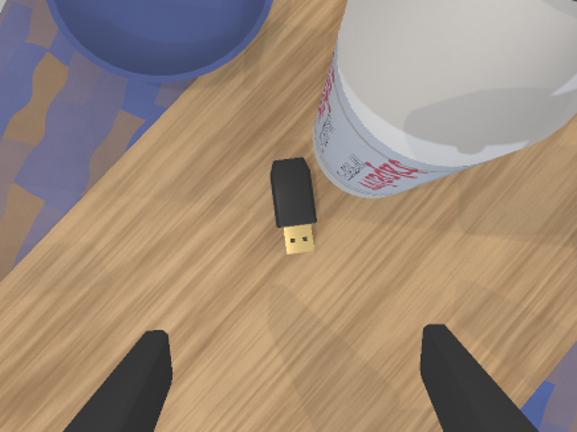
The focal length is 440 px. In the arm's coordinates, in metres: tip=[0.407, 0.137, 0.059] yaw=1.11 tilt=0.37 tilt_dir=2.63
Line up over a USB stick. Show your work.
USB stick: at (293, 203)
Where the gripper would land: (292, 304)
Gap right in the picture ≈ 0.001 m
Gap up in the picture ≈ 0.044 m
Picture right, in the arm's axes = (cos(yaw), sin(yaw)) = (cos(1.11), sin(1.11)) = (0.445, 0.896)
Picture up, in the arm's axes = (-sin(yaw), cos(yaw)) = (-0.896, 0.445)
Move = gap right * picture right + gap up * picture up = 0.001 * (0.445, 0.896) + 0.044 * (-0.896, 0.445) = (-0.039, 0.020) m
New position = tip + move = (0.407, 0.137) + (-0.039, 0.020) = (0.368, 0.157) m
Distance to move = sqrt((-0.039)^2 + 0.020^2) = 0.044 m
Lined up to begin with (within 0.02 m)? 0.044 >= 0.02, so no
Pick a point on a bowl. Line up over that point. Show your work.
Bowl: at (159, 16)
Where the gripper would land: (292, 304)
Gap right in the picture ≈ -0.057 m
Gap up in the picture ≈ 0.128 m
Picture right, in the arm's axes = (cos(yaw), sin(yaw)) = (cos(1.11), sin(1.11)) = (0.445, 0.896)
Picture up, in the arm's axes = (-sin(yaw), cos(yaw)) = (-0.896, 0.445)
Move = gap right * picture right + gap up * picture up = -0.057 * (0.445, 0.896) + 0.128 * (-0.896, 0.445) = (-0.140, 0.006) m
New position = tip + move = (0.407, 0.137) + (-0.140, 0.006) = (0.267, 0.143) m
Distance to move = sqrt((-0.140)^2 + 0.006^2) = 0.140 m
Lined up to begin with (within 0.02 m)? 0.140 >= 0.02, so no
